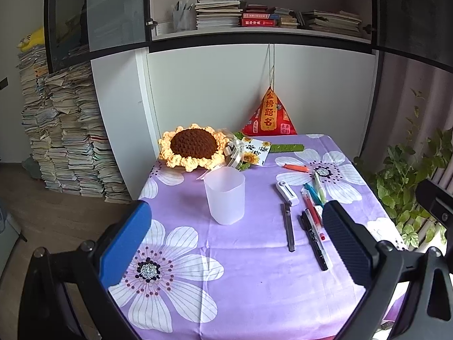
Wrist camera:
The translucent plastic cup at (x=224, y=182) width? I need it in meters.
0.069
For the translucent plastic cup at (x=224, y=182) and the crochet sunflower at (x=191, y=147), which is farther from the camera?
crochet sunflower
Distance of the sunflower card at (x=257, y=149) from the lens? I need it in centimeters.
58.2
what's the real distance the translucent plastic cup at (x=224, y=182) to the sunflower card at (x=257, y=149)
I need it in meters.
0.215
